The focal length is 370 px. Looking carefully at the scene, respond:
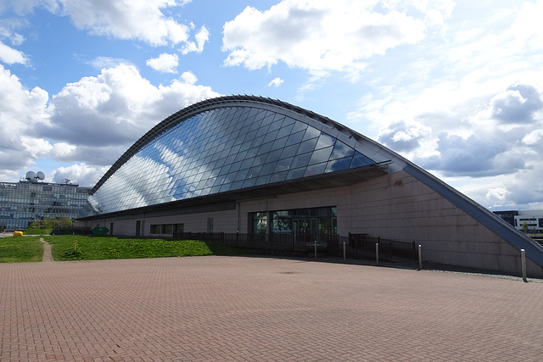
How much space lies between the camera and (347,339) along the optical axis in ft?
18.1

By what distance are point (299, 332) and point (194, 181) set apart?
34.9 meters

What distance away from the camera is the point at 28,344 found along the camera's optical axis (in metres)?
5.30

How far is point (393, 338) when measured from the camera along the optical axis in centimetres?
556

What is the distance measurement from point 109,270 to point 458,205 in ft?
50.5

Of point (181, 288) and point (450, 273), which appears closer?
point (181, 288)

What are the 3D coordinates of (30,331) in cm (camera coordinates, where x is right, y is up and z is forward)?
(-393, -246, 599)

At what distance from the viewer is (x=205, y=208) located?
38938 millimetres

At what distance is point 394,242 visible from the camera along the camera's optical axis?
19.5 meters

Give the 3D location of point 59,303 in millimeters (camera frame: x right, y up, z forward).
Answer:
(-4809, -2795, 8352)

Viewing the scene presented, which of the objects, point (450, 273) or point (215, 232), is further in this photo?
point (215, 232)

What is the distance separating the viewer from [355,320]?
22.1ft

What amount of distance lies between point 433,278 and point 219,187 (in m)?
23.7

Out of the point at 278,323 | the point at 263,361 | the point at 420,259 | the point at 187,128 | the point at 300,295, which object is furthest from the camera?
the point at 187,128

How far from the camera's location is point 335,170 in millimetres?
22594

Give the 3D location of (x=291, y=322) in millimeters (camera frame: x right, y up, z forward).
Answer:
(356, -2531, 6566)

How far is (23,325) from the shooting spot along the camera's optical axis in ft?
21.1

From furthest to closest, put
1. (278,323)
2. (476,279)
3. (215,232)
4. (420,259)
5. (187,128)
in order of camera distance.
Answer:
(187,128)
(215,232)
(420,259)
(476,279)
(278,323)

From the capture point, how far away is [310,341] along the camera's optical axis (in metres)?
5.43

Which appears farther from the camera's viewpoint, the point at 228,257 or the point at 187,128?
the point at 187,128

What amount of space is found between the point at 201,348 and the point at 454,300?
6.33 metres

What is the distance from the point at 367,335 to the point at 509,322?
287 centimetres

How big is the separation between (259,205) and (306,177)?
8.65 metres
